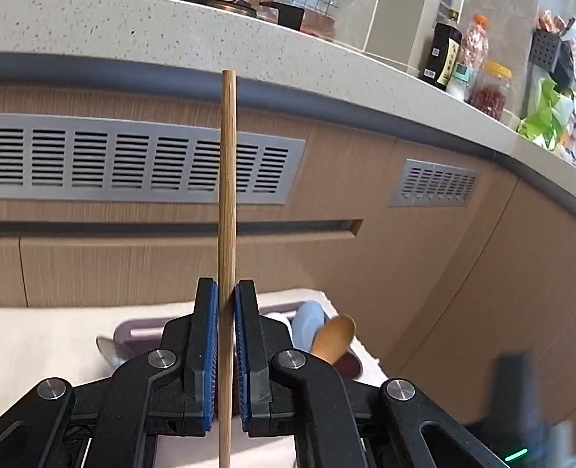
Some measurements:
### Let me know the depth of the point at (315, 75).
312 mm

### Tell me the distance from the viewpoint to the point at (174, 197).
335 mm

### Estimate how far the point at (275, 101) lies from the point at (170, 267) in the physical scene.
214 mm

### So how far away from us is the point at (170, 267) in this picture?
385 mm

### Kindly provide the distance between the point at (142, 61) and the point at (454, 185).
580 mm

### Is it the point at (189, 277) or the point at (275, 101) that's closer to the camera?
The point at (275, 101)

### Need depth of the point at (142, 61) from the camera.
225 mm

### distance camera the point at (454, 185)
619 mm

